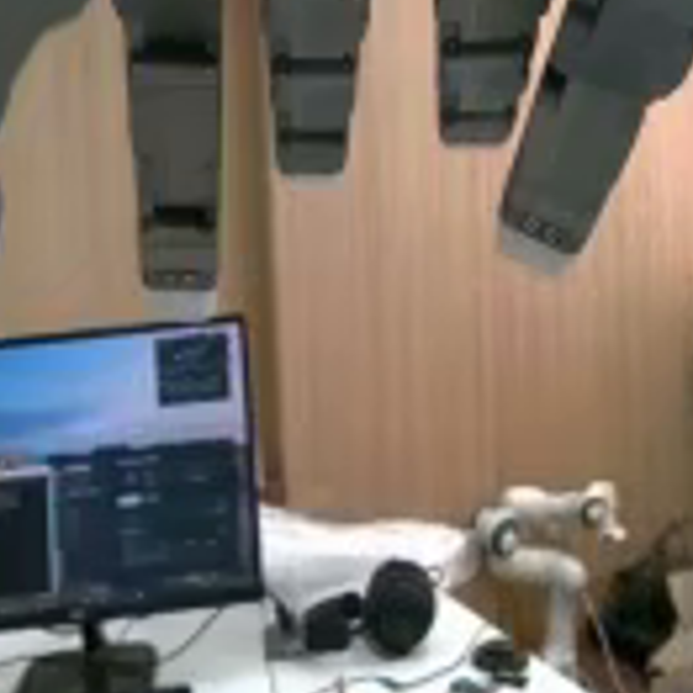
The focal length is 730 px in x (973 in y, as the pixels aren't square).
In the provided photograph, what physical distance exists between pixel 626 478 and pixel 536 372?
1.877 feet

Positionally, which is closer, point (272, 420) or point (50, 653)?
point (50, 653)

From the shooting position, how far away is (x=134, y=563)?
1021mm

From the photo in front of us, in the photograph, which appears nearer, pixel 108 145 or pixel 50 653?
pixel 50 653

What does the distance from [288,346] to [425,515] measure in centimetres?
75.0

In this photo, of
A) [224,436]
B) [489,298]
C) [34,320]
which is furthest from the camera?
[489,298]

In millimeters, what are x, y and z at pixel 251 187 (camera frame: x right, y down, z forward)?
(-380, -468, 2875)

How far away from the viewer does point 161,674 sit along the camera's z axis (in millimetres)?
1048

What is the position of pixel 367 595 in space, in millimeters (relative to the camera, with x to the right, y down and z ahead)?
(31, 285, 1093)

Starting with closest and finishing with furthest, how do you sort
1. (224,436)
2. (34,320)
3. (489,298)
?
(224,436) → (34,320) → (489,298)

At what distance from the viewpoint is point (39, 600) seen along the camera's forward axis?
994 mm

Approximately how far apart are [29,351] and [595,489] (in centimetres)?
232.1

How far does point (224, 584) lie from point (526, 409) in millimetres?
2209

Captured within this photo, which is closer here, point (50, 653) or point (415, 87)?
point (50, 653)

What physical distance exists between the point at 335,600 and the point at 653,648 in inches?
89.16

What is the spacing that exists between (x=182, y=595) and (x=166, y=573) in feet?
0.108

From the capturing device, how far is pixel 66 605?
998mm

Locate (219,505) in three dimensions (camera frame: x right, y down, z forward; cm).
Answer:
(-18.8, 17.7, 105.1)

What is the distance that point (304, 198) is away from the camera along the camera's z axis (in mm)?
2700

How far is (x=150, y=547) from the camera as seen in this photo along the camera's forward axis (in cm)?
102.8

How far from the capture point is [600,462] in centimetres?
318.4

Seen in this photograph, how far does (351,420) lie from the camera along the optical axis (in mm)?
2758

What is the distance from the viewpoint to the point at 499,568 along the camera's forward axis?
268.0 centimetres
